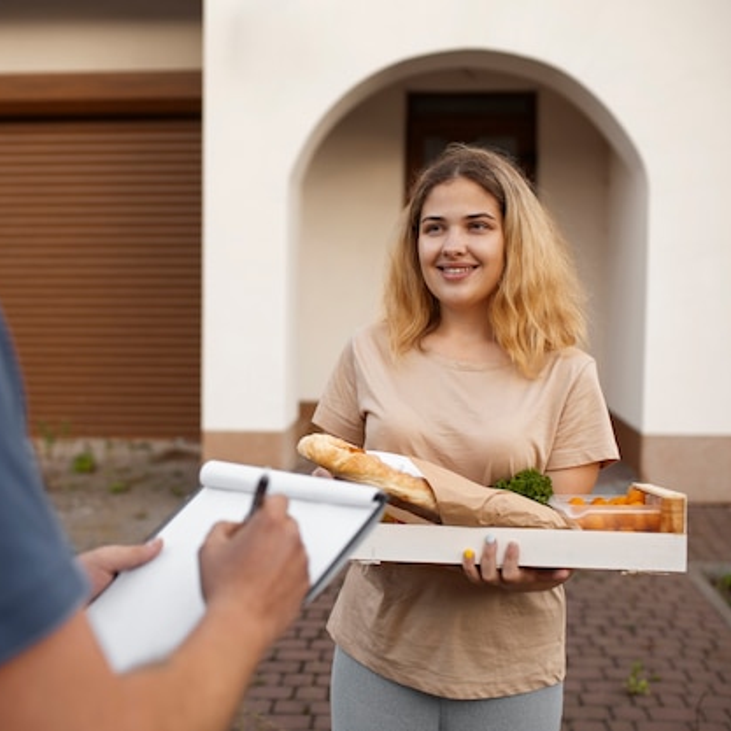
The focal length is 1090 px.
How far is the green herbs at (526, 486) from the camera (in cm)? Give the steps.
Endpoints: (494, 483), (549, 502)
Physical span ≈ 13.8 cm
Apparent span = √((549 - 494)² + (502 - 483)²) = 58 px
Depth = focal length · physical span / apparent span = 1090 · 13.8 / 58 = 259.3 cm
